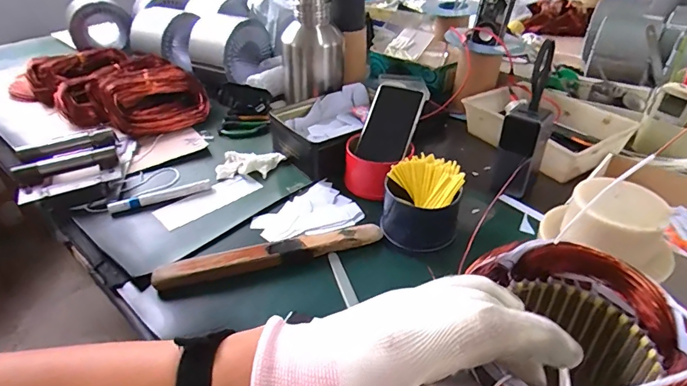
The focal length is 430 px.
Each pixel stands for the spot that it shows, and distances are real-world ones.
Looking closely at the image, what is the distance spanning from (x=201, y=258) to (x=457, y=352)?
388mm

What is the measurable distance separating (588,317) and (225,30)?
92.8 cm

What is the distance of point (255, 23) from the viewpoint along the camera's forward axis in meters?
0.900

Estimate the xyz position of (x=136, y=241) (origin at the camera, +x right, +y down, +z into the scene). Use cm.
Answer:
(-27.3, 6.4, 56.9)

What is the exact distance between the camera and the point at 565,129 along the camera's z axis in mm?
732

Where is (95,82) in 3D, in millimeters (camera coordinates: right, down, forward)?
(-489, -218, 850)

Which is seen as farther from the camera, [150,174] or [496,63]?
[496,63]

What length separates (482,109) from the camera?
2.563ft

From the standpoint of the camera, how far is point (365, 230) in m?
0.564

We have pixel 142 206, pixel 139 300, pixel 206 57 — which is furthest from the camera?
pixel 206 57

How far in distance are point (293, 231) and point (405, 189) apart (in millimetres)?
161

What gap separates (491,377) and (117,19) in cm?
129.0

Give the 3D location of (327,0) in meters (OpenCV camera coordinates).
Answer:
(-0.029, -0.348, 0.781)

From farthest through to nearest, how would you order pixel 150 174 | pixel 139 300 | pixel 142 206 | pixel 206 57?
pixel 206 57
pixel 150 174
pixel 142 206
pixel 139 300

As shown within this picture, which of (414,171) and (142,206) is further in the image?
(142,206)

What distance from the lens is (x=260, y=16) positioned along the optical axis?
3.188 ft

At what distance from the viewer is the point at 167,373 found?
253 millimetres

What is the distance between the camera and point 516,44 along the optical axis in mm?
822

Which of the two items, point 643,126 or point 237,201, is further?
point 643,126

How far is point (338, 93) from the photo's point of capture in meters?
0.797

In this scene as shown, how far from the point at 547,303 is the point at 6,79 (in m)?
1.216

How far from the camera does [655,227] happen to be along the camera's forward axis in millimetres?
362

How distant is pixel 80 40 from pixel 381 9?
90.1 centimetres
